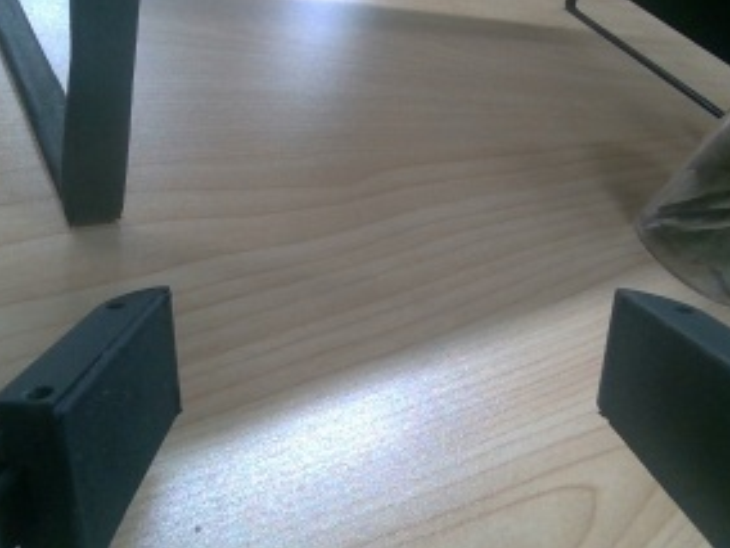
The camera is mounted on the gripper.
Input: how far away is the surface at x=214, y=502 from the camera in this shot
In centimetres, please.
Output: 10.9
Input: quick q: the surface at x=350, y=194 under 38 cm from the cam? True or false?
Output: True
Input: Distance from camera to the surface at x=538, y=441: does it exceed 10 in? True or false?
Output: False
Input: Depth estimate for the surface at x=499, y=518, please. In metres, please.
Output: 0.130
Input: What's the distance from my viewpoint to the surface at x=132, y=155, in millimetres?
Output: 170
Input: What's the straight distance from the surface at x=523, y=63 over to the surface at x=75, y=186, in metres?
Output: 0.306
